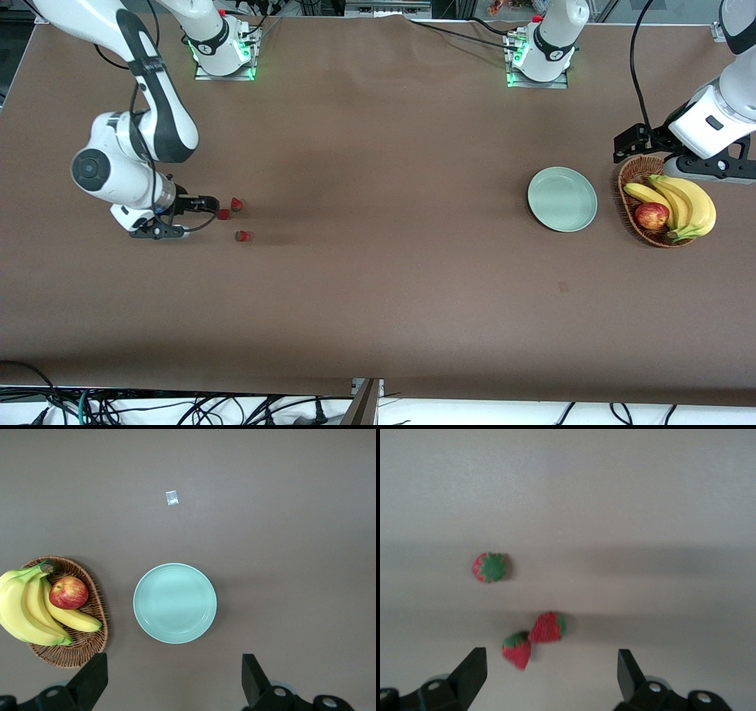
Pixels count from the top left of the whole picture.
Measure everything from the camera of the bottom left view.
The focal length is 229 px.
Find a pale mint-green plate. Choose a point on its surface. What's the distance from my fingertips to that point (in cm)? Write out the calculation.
Where the fingertips would meet: pixel (175, 658), depth: about 16.4 cm
Pale mint-green plate: pixel (174, 602), depth: about 55.9 cm
Forward = object depth - fingertip depth = 55.9 - 16.4 = 39.5 cm
Right of the fingertips: about -2.8 cm
Down from the fingertips: about 1.1 cm
Distance = sqrt(forward^2 + right^2 + down^2) = sqrt(39.5^2 + (-2.8)^2 + 1.1^2) = 39.6 cm
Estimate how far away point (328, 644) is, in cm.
58.1
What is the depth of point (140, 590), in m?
0.543
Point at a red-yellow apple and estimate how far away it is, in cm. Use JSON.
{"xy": [69, 592], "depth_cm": 48.9}
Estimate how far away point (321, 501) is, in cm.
52.3
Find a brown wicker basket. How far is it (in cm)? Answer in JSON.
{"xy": [91, 637], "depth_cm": 57.0}
